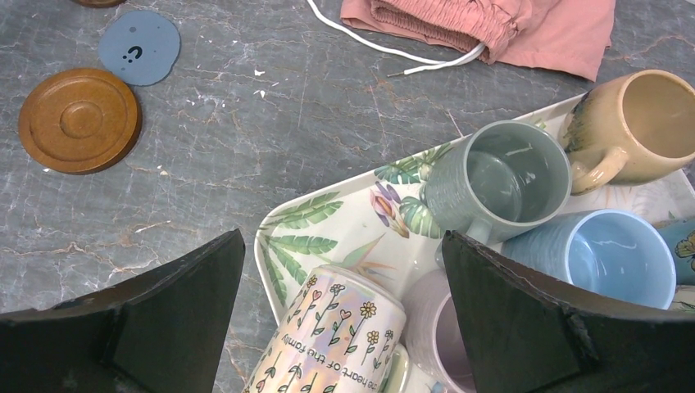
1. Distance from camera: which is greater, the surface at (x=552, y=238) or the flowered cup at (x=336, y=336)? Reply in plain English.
The surface at (x=552, y=238) sits farther back.
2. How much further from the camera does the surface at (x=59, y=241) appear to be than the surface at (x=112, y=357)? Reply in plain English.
26.2 cm farther.
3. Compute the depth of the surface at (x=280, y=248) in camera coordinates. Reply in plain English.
Somewhere near 33.9 cm.
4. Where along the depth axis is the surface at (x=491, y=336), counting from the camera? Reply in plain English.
The surface at (x=491, y=336) sits about 10.1 cm away.
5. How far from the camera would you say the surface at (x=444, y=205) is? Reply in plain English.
31.8 cm or so.
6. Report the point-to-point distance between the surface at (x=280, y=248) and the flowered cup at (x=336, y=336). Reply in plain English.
They're about 12.5 cm apart.
